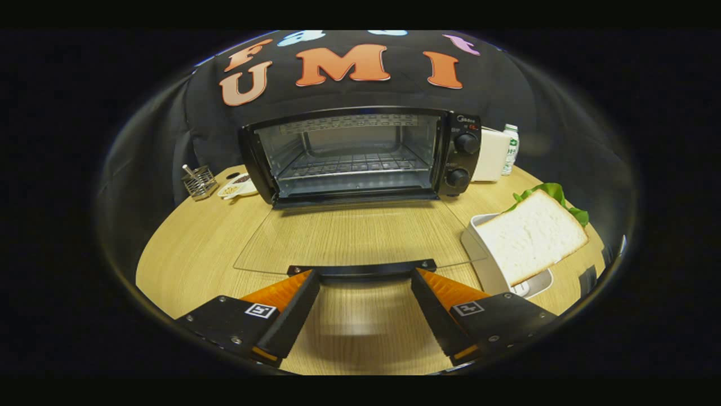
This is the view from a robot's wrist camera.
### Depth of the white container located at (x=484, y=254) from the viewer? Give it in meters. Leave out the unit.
0.170

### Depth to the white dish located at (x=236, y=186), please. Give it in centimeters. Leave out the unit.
42.1

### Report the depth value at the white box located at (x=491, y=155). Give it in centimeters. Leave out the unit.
31.6

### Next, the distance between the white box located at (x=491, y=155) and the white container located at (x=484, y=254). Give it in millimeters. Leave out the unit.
280

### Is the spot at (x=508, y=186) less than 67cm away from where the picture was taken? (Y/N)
Y.

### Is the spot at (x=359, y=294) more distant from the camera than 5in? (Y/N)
Y.

